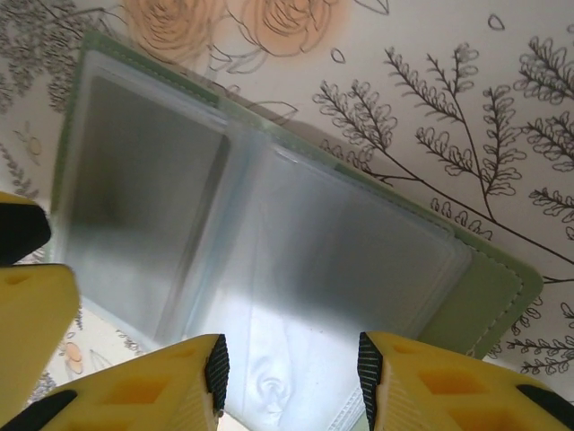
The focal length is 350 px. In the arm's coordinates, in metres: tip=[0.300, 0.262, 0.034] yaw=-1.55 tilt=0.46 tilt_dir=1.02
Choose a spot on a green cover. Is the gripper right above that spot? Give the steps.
Green cover: pixel (497, 287)
Where the gripper would land: (319, 313)
Gap right in the picture ~ 0.049 m
Gap up in the picture ~ 0.015 m
Picture right, in the arm's axes = (cos(yaw), sin(yaw)) = (cos(-1.55), sin(-1.55)) = (0.021, -1.000)
Picture up, in the arm's axes = (-sin(yaw), cos(yaw)) = (1.000, 0.021)
Move = gap right * picture right + gap up * picture up = 0.049 * (0.021, -1.000) + 0.015 * (1.000, 0.021) = (0.016, -0.049) m
Goal = tip + move = (0.300, 0.262) + (0.016, -0.049) = (0.316, 0.213) m
Distance to move = sqrt(0.016**2 + (-0.049)**2) = 0.052 m
Lined up (within 0.02 m)? 0.052 >= 0.02, so no
